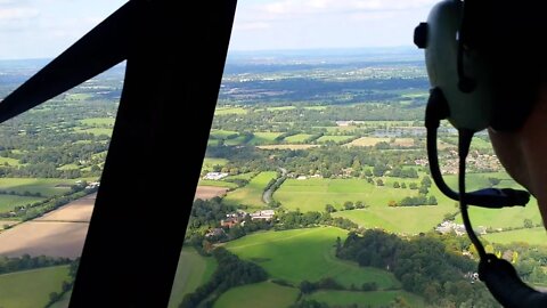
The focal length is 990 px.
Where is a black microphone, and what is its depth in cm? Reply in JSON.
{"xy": [472, 197], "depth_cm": 113.6}
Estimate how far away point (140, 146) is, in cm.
138.1
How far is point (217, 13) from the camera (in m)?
1.364
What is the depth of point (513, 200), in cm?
115.6
